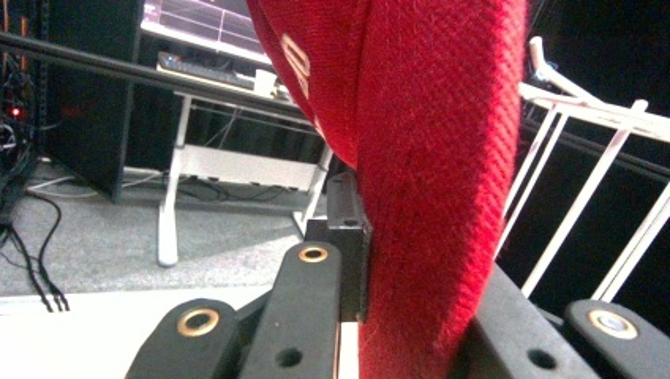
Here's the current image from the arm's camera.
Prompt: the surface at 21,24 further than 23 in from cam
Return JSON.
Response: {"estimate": true}

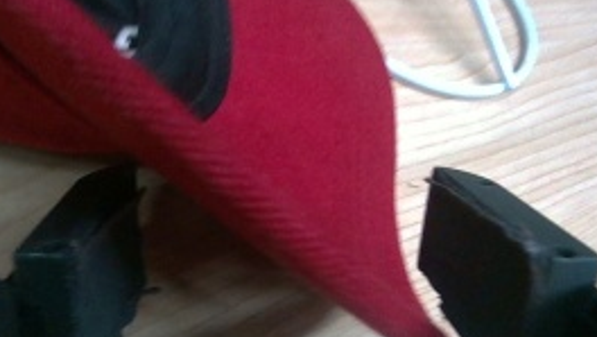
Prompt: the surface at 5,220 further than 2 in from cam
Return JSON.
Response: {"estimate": true}

